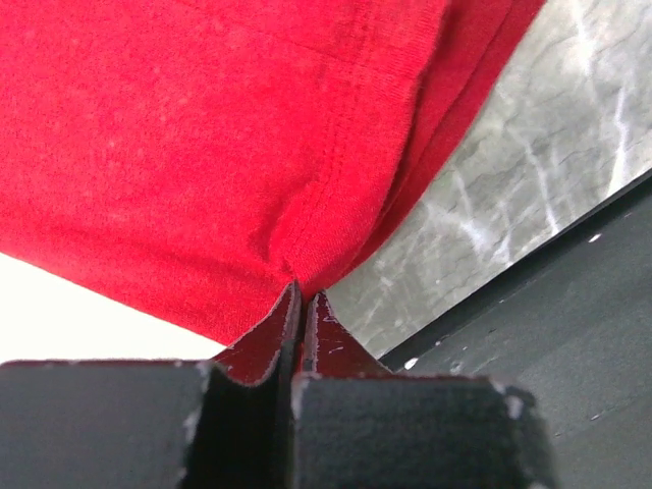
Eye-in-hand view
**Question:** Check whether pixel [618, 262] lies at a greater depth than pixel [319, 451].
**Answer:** Yes

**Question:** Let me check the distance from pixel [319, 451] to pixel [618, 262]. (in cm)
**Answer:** Around 14.8 centimetres

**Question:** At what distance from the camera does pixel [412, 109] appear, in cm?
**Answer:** Around 12.6 centimetres

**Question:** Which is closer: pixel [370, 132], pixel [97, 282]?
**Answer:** Pixel [370, 132]

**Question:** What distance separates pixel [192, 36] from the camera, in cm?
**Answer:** Around 12.8 centimetres

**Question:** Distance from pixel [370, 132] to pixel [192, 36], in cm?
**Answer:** Around 6.6 centimetres

